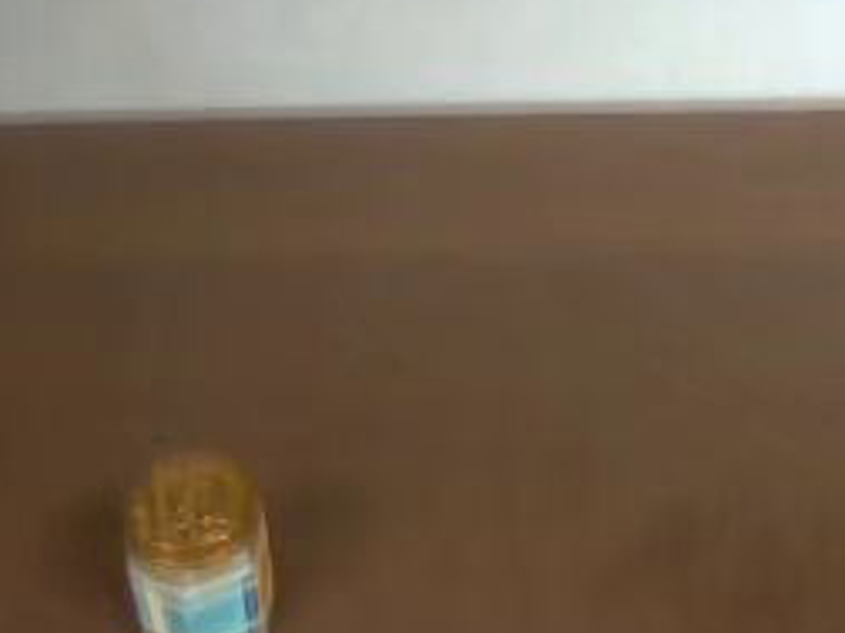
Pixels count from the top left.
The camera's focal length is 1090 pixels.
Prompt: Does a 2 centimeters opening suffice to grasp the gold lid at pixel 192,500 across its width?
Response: No.

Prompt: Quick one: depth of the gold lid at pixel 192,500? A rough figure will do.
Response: 32 centimeters.

